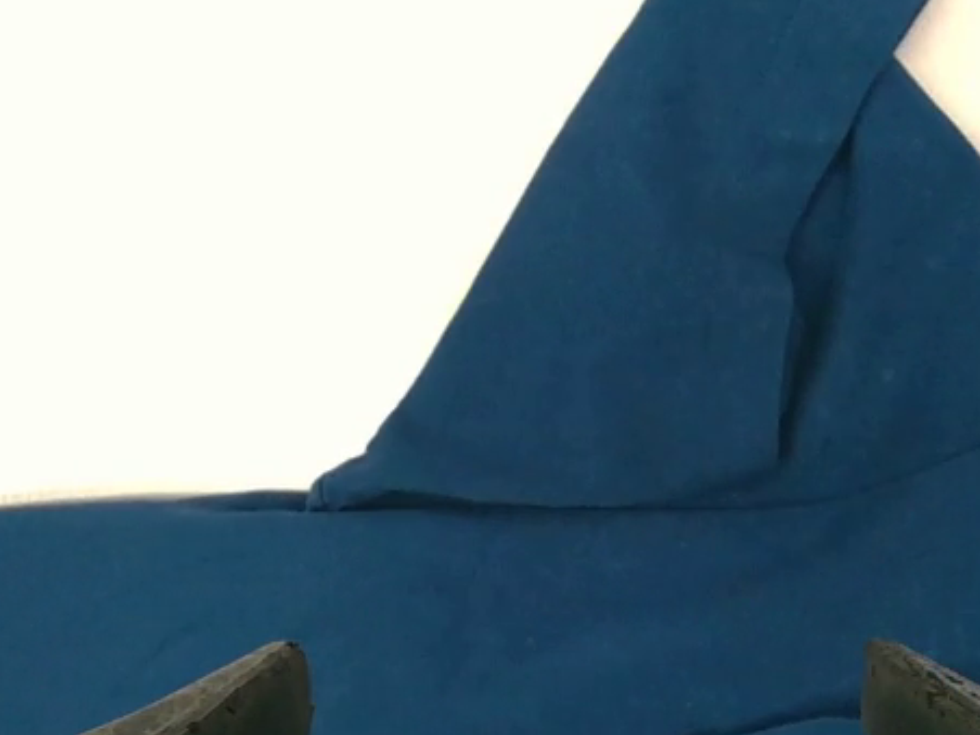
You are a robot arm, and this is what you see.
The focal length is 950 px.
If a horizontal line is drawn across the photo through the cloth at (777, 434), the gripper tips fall below it.
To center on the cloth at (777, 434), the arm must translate right.
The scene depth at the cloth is 23.8 cm.
